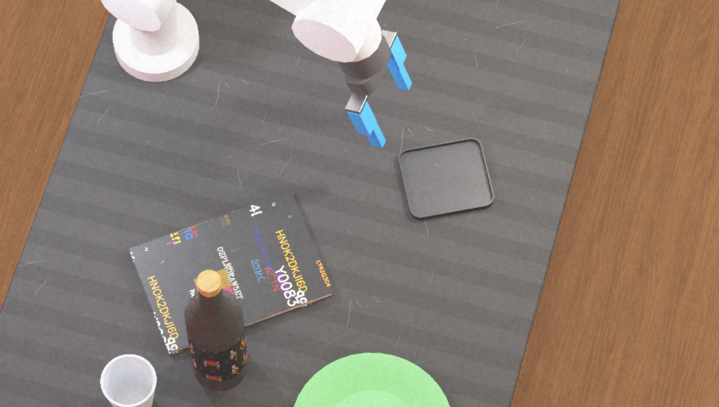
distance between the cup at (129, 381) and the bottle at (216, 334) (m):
0.23
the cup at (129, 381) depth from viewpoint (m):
3.32
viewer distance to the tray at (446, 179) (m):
3.45
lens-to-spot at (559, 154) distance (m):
3.47
